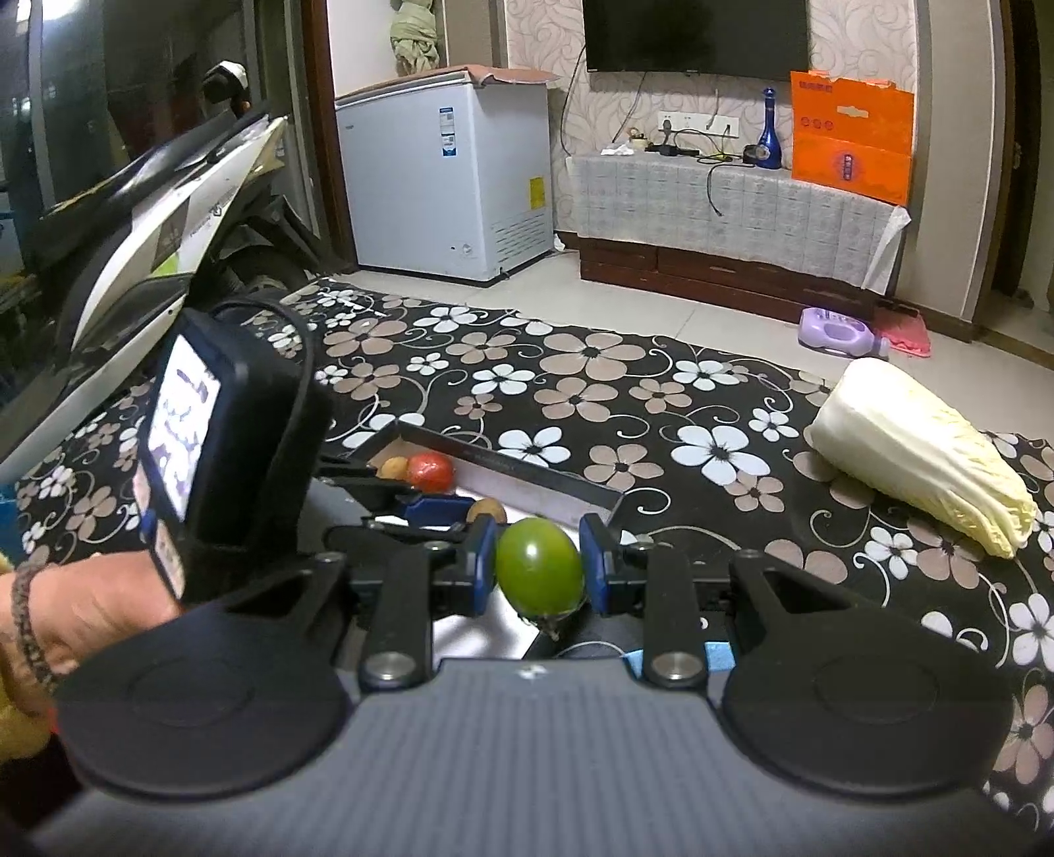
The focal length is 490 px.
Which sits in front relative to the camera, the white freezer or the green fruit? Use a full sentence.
Comparing the white freezer and the green fruit, the smaller distance from the camera belongs to the green fruit.
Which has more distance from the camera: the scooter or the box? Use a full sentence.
Between the box and the scooter, the more distant from the lens is the scooter.
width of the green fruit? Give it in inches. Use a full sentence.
Width-wise, the green fruit comes in at 1.2 in.
